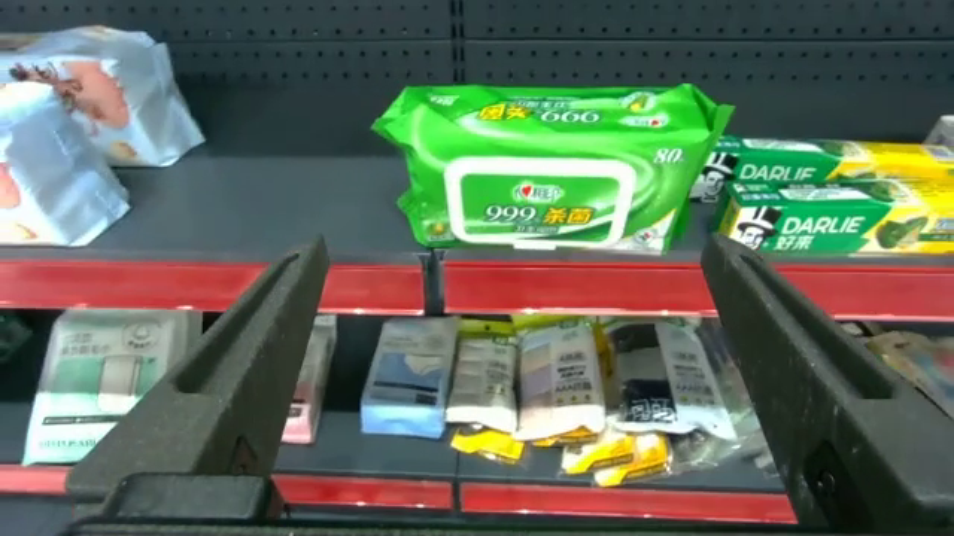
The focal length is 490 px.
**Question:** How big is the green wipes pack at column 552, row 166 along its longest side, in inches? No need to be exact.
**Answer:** About 7 in.

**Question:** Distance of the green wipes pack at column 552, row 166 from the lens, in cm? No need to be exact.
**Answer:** Roughly 31 cm from the viewpoint.

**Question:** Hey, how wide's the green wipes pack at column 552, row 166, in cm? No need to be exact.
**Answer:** roughly 11 cm

